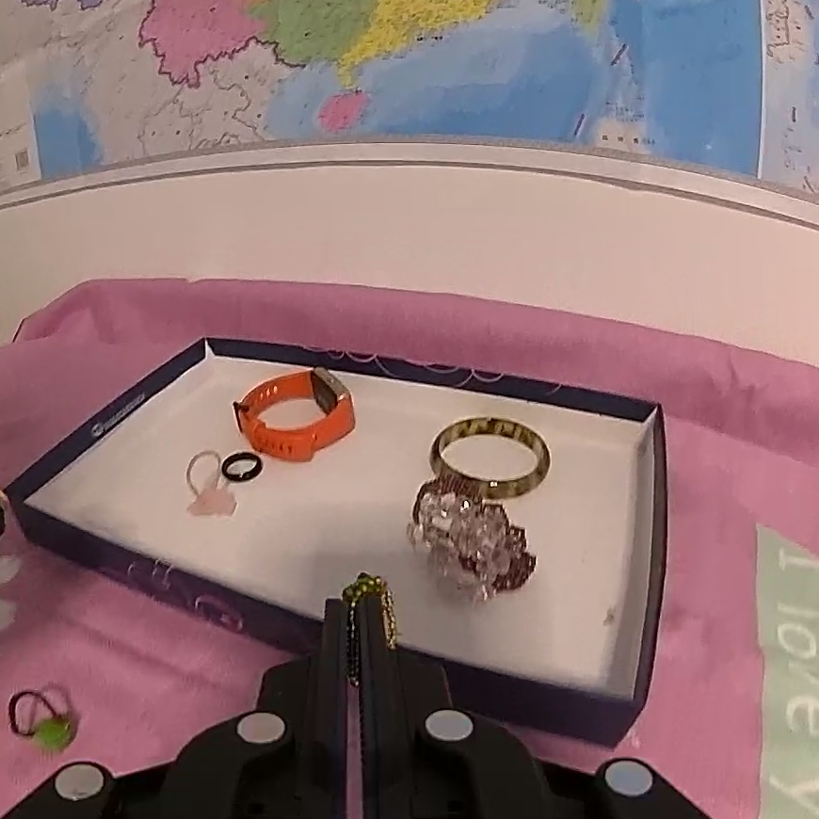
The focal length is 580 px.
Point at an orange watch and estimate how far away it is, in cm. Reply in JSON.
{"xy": [319, 385], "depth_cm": 34.3}
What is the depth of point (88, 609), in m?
0.240
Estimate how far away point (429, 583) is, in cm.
24.0
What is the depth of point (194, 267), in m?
0.486
